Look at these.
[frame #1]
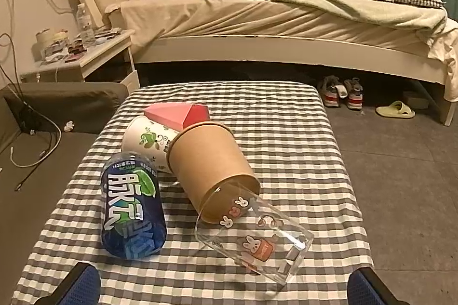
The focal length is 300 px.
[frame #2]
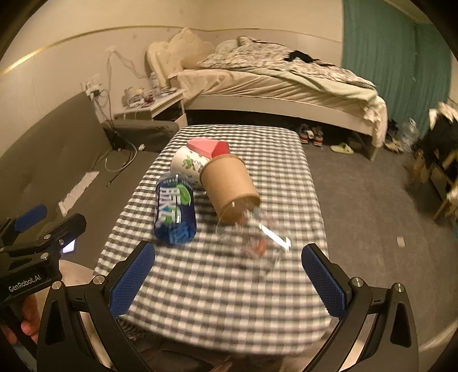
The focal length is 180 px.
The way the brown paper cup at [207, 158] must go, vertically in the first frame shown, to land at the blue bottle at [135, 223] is down.
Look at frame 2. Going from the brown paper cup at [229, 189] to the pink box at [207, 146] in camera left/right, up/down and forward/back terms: 4.5 centimeters to the left, 9.3 centimeters up and 10.8 centimeters forward.
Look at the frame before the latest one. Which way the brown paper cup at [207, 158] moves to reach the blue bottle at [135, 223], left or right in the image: left.
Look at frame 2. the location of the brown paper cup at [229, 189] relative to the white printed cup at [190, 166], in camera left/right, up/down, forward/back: 7.3 centimeters to the right, 4.5 centimeters down and 7.1 centimeters back
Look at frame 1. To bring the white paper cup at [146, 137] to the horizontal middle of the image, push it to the right.
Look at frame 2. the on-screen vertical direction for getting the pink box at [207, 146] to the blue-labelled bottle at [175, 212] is down
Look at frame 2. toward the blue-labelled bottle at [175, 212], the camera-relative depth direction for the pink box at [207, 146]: closer
